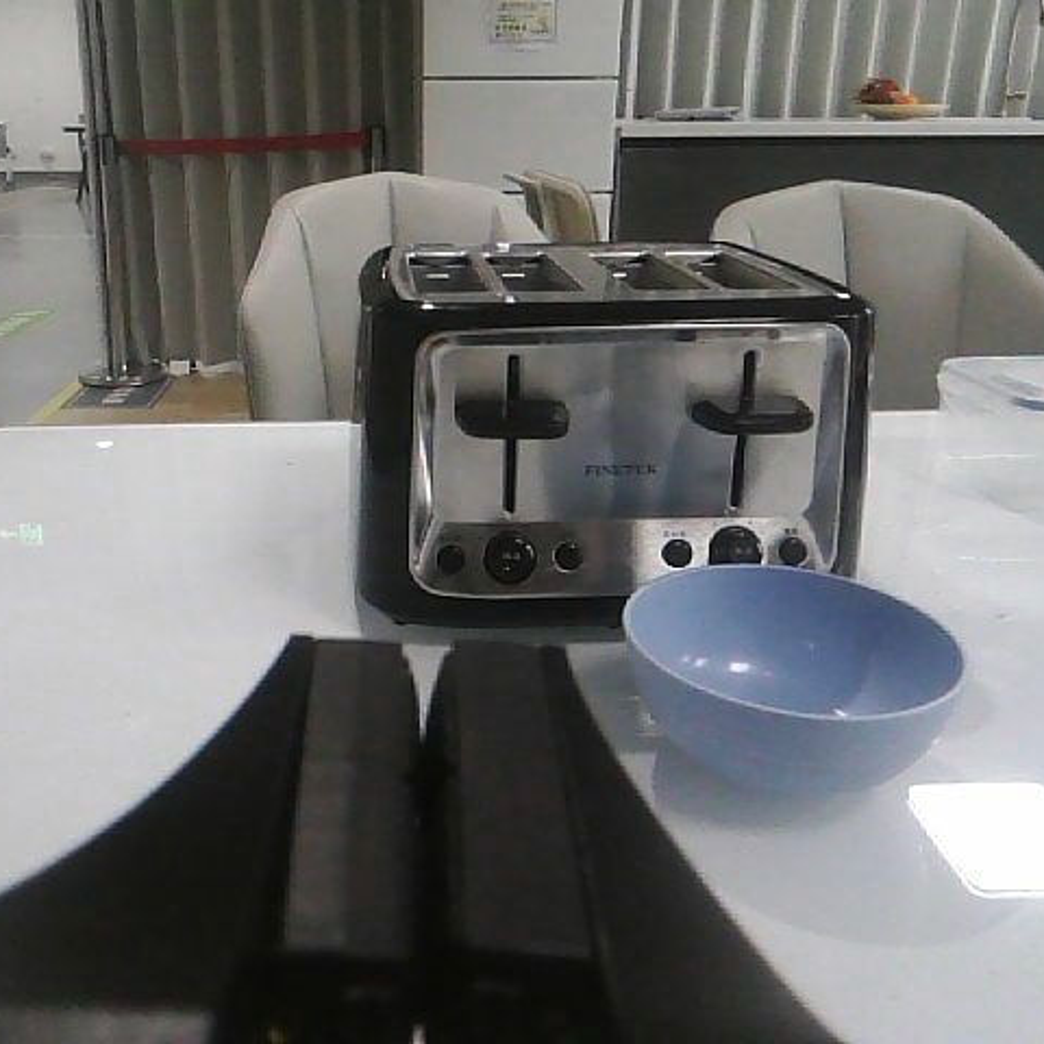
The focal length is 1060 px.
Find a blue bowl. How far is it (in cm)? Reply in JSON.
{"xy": [790, 681], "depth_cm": 49.3}
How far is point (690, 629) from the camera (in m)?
0.50
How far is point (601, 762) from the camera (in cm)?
9.4
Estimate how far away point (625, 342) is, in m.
0.51
